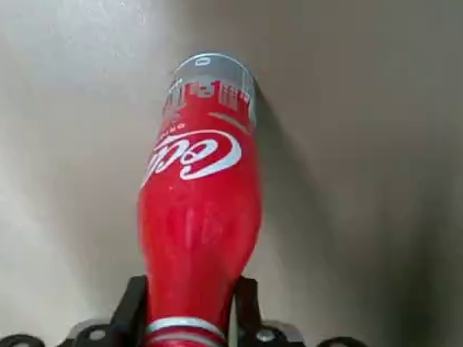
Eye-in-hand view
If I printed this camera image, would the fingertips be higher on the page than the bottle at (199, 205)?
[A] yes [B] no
B
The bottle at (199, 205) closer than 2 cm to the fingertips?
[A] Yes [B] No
B
